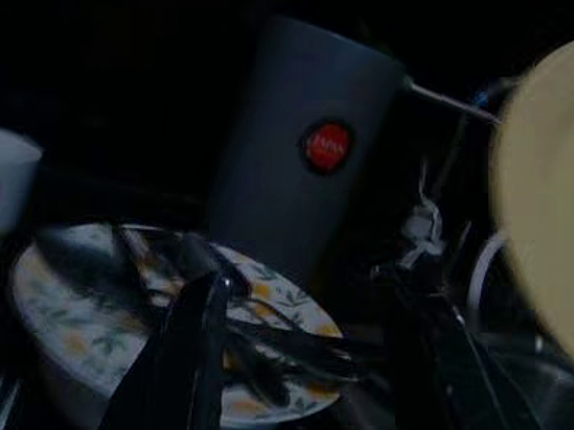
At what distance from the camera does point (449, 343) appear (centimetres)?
8.6 cm

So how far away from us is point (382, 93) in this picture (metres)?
0.472 m

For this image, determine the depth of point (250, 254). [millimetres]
479 mm

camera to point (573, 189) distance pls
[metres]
0.241 m

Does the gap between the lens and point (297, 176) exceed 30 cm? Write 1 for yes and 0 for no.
1

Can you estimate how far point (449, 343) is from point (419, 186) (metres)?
0.614 m

